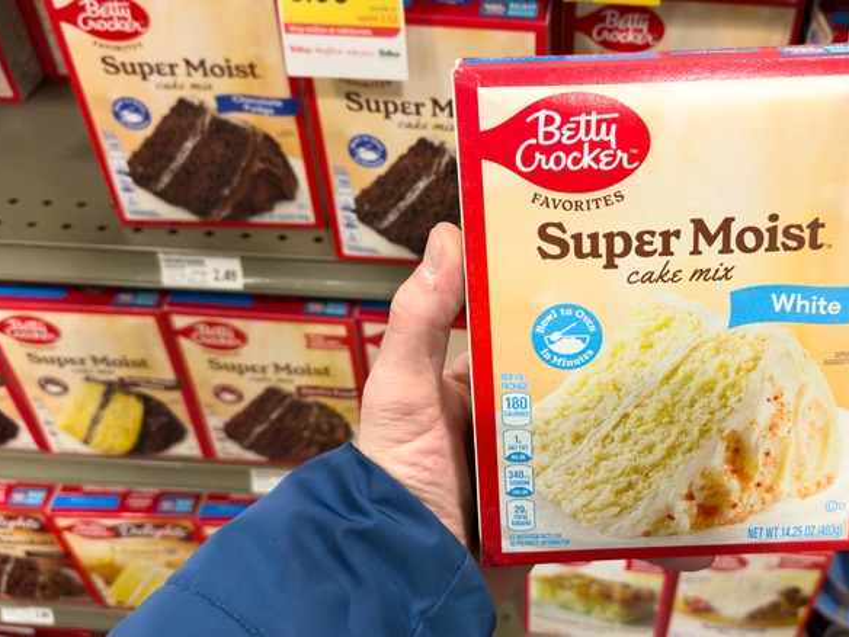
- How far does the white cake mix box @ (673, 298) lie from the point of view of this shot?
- The camera is 19.5in from the white cake mix box @ (673, 298).
